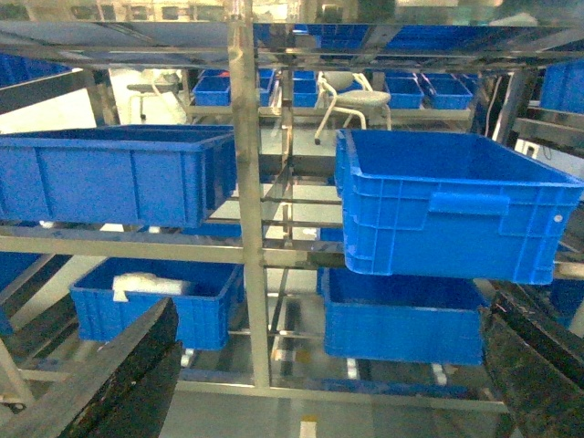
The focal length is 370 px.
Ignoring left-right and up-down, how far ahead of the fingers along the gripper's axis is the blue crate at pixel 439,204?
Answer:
37.7 centimeters
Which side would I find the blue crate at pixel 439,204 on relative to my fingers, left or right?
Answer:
right
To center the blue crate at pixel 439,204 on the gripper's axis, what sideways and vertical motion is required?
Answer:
18.5 centimeters right and 16.2 centimeters down
